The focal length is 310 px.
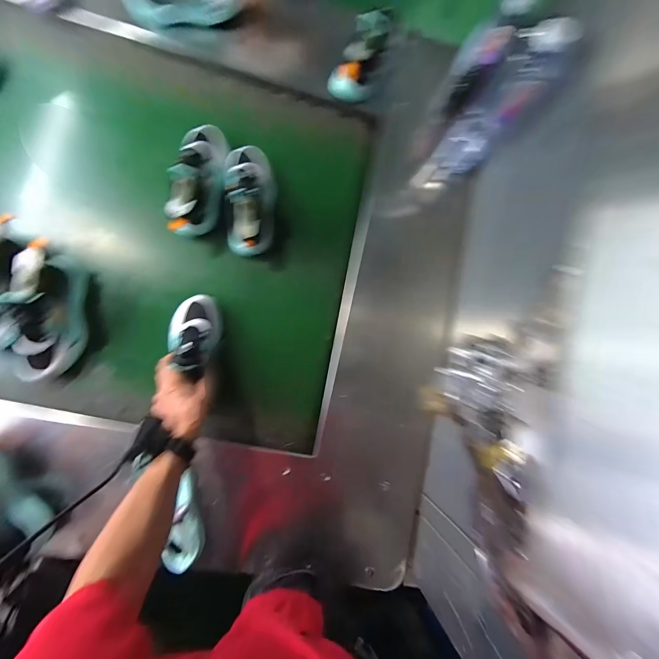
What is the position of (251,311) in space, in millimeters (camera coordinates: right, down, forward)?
(-164, -37, 647)

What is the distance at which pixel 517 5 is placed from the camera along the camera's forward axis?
568mm

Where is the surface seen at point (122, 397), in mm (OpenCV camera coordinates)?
(-418, 137, 626)

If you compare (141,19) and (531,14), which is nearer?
(531,14)

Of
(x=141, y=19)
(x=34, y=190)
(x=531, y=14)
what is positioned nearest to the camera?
(x=531, y=14)

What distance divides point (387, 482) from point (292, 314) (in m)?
0.41

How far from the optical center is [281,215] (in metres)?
0.66

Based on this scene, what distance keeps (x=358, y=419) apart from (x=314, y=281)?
1.021 ft

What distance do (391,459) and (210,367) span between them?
0.42 meters

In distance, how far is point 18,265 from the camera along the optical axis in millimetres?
516

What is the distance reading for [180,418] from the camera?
51.0cm

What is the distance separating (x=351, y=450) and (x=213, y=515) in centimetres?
30.1

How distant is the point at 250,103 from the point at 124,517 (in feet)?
2.71

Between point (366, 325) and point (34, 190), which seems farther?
point (34, 190)

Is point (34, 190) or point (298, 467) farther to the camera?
point (34, 190)

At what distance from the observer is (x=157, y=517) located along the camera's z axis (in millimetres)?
389

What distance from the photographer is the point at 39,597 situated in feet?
1.29

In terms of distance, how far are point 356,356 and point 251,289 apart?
0.27m

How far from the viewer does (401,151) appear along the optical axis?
0.89 meters

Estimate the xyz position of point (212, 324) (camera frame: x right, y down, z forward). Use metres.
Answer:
(-0.232, -0.010, 0.616)

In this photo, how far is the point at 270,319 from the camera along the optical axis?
0.66 metres

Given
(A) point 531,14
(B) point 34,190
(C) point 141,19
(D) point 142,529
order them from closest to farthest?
(D) point 142,529 < (A) point 531,14 < (C) point 141,19 < (B) point 34,190

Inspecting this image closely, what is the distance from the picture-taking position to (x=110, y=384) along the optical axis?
2.026 feet
